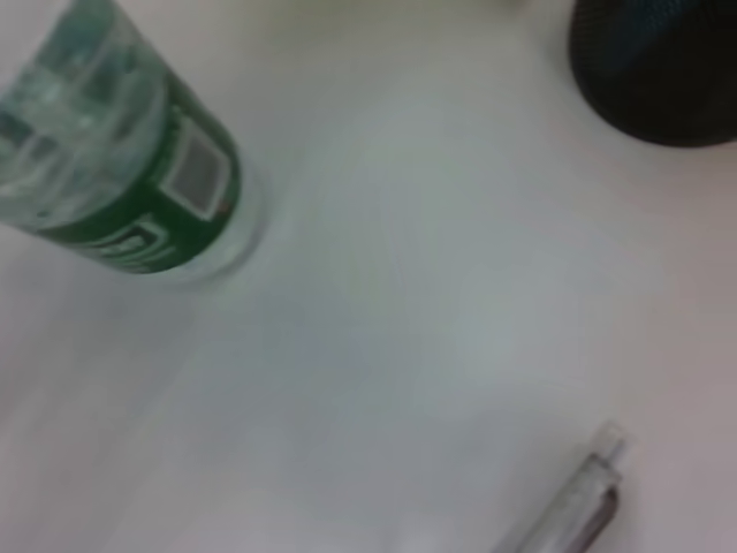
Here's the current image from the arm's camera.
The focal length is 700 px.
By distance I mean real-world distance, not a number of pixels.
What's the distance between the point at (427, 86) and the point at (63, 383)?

168 mm

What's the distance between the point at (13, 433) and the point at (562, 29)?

241 mm

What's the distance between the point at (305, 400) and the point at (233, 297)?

45 mm

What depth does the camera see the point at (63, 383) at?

250 mm

